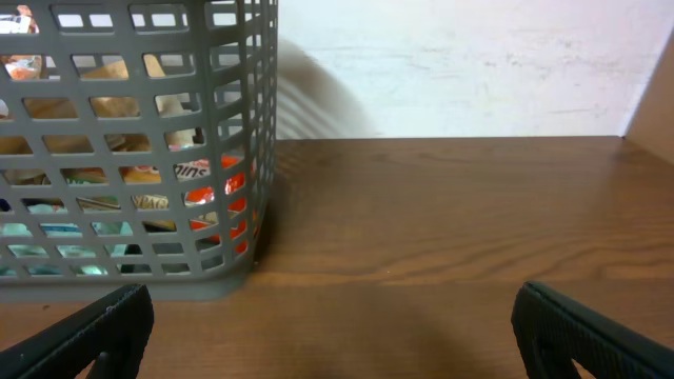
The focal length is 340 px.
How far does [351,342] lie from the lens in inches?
10.68

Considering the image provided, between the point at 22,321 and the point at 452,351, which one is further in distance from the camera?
the point at 22,321

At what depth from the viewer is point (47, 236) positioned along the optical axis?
0.790 ft

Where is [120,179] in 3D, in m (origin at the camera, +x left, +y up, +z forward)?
(0.136, 0.005, 0.217)

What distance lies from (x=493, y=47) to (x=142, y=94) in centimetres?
54.5

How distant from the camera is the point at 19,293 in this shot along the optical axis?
292 mm

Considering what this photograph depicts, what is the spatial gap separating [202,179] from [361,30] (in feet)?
1.35

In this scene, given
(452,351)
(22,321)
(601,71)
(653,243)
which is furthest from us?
(601,71)

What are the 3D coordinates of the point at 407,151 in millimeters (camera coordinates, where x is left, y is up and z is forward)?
(-124, 63, 581)

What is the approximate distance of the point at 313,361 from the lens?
0.26m

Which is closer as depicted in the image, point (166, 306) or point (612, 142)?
point (166, 306)

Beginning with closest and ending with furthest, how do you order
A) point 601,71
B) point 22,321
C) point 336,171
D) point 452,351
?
point 452,351 < point 22,321 < point 336,171 < point 601,71

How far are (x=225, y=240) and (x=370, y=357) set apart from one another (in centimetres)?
14.4

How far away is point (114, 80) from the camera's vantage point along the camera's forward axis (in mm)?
180

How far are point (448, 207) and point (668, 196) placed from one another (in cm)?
30.3

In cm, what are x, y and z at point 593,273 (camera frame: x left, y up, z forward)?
(-25.6, -8.4, 33.4)

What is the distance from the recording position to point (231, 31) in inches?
7.76

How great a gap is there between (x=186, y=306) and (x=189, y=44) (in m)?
0.23

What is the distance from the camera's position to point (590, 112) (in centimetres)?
61.0

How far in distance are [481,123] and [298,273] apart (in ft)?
1.50

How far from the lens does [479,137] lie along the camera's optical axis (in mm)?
628

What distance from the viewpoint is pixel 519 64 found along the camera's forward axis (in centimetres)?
56.6

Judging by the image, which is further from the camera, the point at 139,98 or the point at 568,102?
the point at 568,102
